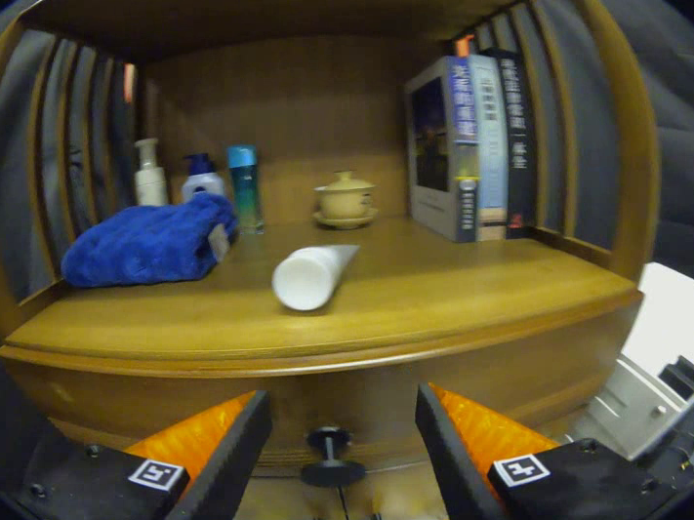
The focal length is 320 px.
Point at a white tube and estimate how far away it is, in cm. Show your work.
Location: (306, 275)
Opposite edges: (288, 256), (336, 284)
Span in the image = sqrt((336 - 288)^2 + (284 - 256)^2) = 56 px
Actual span: about 3.6 cm
Depth = focal length * actual span / span in the image = 320 * 3.6 / 56 = 20.6 cm
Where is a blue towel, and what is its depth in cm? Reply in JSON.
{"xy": [144, 249], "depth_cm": 25.3}
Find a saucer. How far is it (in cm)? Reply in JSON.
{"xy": [331, 221], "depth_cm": 41.1}
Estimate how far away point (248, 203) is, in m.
0.436
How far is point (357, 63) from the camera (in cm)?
41.6
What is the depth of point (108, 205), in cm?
34.3
